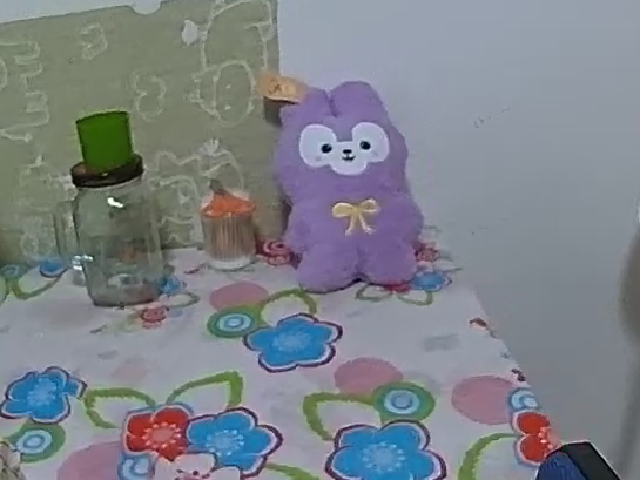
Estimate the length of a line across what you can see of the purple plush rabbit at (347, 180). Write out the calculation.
Real span ≈ 13.1 cm
Edge pixels: (278, 190), (406, 173)
Span in the image = √((406 − 278)² + (190 − 173)²) = 129 px
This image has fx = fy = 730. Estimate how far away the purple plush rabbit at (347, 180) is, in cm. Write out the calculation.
Distance = focal length × real span / span in the image = 730 × 13.1 / 129 = 74.1 cm
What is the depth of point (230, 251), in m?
0.77
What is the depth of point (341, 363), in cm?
58.5
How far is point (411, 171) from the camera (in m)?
0.82
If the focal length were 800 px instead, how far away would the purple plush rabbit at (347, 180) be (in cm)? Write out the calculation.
Distance = focal length × real span / span in the image = 800 × 13.1 / 129 = 81.2 cm
